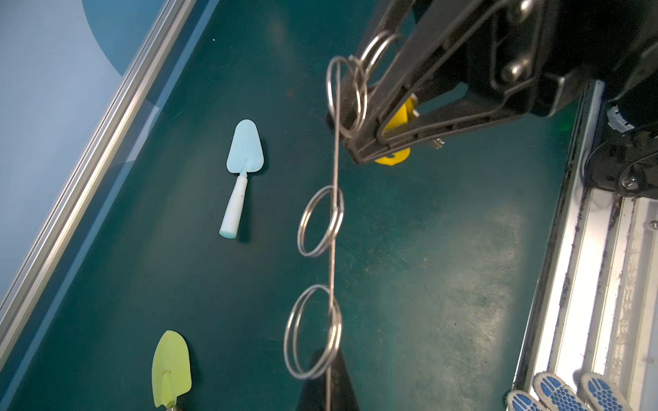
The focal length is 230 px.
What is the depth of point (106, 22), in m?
0.396
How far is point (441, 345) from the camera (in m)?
0.285
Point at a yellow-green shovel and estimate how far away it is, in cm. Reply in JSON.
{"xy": [170, 371], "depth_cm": 34.8}
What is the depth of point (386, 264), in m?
0.321
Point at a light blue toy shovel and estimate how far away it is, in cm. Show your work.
Location: (245, 160)
Edges: (225, 237), (255, 124)
Size in pixels = sqrt((255 - 225)^2 + (237 - 124)^2) = 117 px
Real size ≈ 18.9 cm
Distance = focal length * real size / size in pixels = 230 * 18.9 / 117 = 37.2 cm
